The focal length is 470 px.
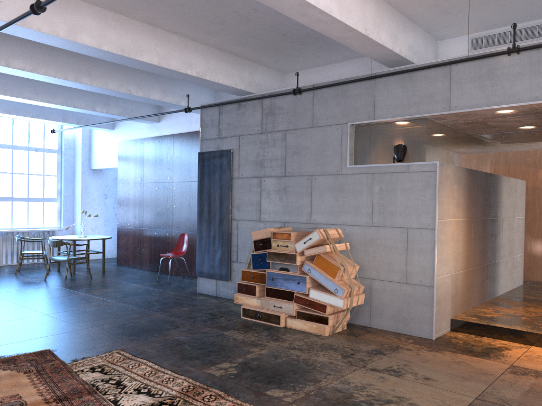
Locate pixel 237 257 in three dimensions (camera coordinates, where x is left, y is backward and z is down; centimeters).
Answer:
(89, -776, 74)

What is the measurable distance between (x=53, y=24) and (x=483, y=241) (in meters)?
6.38

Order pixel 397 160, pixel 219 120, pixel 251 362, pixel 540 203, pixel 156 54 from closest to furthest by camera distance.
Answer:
1. pixel 251 362
2. pixel 397 160
3. pixel 156 54
4. pixel 219 120
5. pixel 540 203

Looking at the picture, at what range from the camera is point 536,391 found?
407cm

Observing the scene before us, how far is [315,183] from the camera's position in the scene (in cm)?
675

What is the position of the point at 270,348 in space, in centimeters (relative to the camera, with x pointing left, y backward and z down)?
(22, -519, 150)

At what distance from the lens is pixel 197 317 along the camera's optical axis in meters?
6.54

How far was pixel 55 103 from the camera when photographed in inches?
357

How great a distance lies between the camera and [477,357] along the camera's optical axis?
5004mm

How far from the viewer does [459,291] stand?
20.6 ft

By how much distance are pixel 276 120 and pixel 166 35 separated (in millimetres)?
1959

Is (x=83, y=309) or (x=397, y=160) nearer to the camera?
(x=397, y=160)

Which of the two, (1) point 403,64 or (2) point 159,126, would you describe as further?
(2) point 159,126

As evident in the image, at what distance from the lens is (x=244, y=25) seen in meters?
6.22

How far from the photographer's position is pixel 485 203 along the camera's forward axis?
7047mm

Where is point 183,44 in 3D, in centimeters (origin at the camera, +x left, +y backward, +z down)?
(154, -671, -242)

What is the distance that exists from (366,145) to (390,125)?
43cm

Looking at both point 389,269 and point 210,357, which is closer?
point 210,357

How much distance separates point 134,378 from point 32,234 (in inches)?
369

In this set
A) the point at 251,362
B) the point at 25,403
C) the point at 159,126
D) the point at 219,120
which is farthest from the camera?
the point at 159,126

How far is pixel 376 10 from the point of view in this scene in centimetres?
529

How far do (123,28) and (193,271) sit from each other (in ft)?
17.8

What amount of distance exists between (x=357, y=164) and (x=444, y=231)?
4.82 ft
